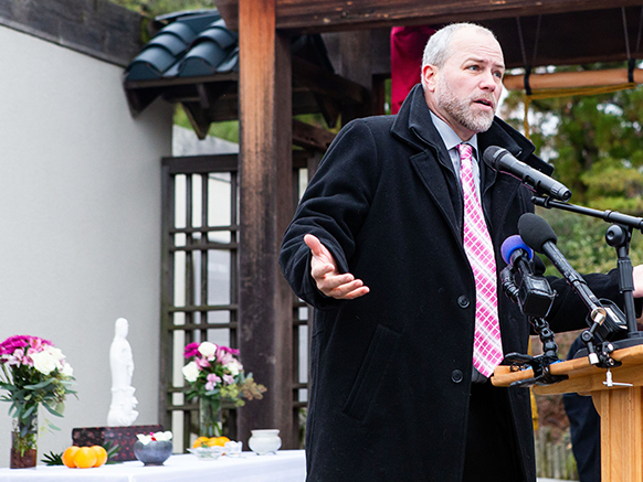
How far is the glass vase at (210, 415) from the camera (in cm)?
452.0
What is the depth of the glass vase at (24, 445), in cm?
390.0
